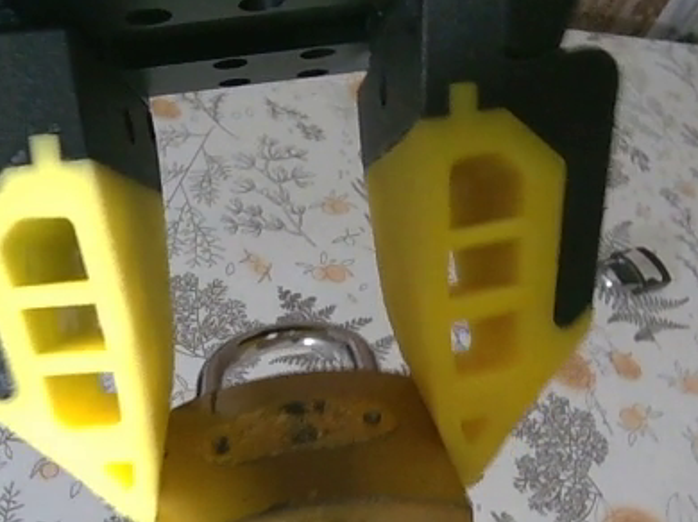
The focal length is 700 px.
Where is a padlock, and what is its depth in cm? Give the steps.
Pixel: (301, 479)
Endpoints: (162, 482), (437, 430)
Apparent size = √((437 - 162)² + (482 - 430)²) = 280 px
Physical size ≈ 4.5 cm
Depth = focal length × physical size / apparent size = 700 × 4.5 / 280 = 11.2 cm
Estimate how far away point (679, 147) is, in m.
0.586
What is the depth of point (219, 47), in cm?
11.9
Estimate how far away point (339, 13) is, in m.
0.114
